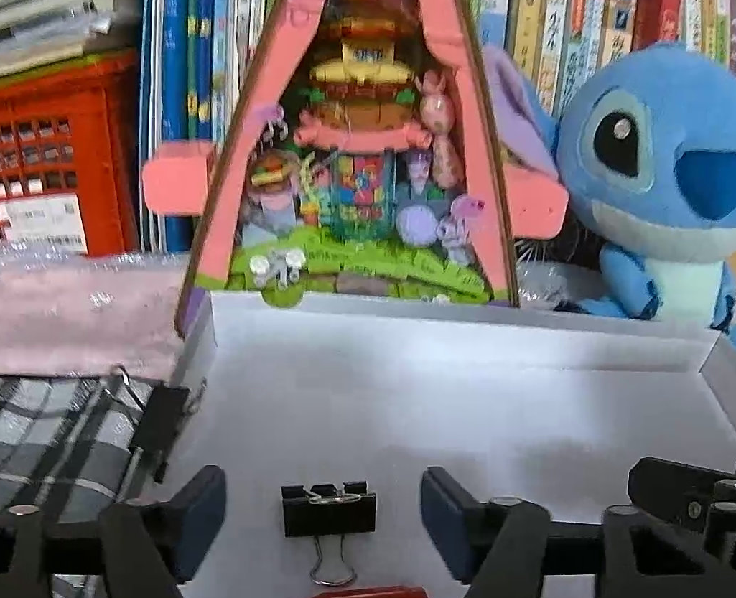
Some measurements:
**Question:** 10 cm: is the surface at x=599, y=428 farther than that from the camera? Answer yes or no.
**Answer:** yes

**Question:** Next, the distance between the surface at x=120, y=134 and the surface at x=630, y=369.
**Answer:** It comes to 33.9 cm.

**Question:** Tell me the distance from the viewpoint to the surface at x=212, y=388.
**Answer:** Roughly 23.4 cm from the viewpoint.

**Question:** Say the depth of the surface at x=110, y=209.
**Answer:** Roughly 31.7 cm from the viewpoint.

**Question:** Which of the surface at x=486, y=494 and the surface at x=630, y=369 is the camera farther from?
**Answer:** My answer is the surface at x=630, y=369.

